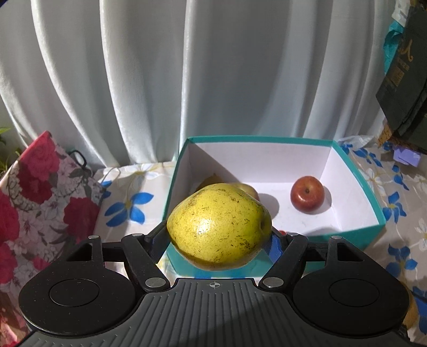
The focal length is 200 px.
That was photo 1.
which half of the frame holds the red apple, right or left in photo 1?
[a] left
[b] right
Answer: b
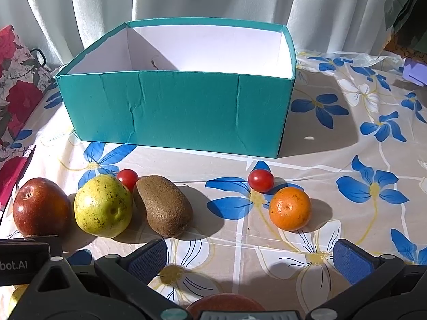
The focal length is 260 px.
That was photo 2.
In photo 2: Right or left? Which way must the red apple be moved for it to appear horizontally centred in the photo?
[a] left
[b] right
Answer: b
